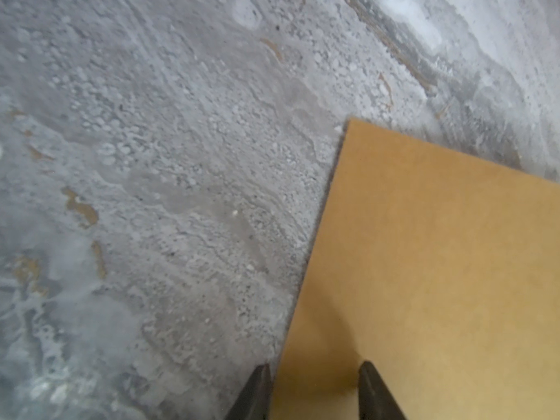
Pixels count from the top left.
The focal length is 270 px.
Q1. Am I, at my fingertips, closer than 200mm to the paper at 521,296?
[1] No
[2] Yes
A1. 2

